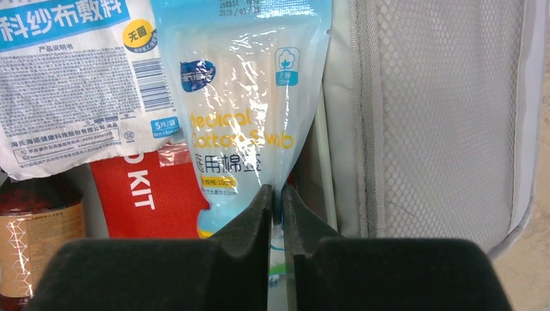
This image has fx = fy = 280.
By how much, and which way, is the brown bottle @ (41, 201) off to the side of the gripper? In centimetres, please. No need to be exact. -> left by 13 centimetres
